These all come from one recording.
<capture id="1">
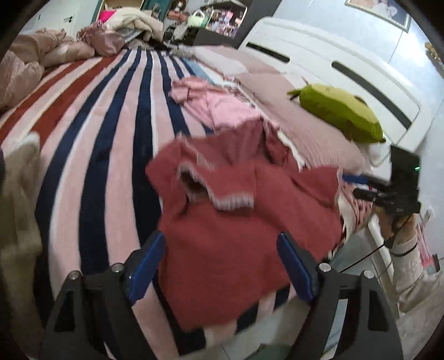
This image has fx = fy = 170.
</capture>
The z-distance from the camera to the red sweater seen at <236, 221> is 15.4 cm.
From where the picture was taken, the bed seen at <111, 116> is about 26.2 cm away.
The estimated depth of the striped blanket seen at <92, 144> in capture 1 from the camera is 20.3 cm.
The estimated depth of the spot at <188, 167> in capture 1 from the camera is 16.2 cm.
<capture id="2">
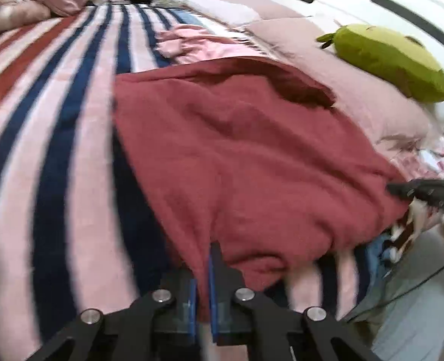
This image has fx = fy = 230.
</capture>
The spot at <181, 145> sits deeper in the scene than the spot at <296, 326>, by 11.3 cm.
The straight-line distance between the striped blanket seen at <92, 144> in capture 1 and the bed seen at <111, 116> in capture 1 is 9.4 cm.
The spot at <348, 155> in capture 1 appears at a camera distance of 41.8 cm.
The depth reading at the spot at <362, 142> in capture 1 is 46.0 cm.
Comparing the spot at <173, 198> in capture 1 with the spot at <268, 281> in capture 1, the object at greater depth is the spot at <173, 198> in capture 1.
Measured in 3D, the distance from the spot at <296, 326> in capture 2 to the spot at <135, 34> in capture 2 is 67.2 cm.
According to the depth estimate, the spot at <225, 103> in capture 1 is 36.8 cm from the camera.
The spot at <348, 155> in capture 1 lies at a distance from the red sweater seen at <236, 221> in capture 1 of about 48.5 cm.
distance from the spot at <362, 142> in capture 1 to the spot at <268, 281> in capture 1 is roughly 64.0 cm
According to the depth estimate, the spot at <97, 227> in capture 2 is 14.4 cm from the camera.
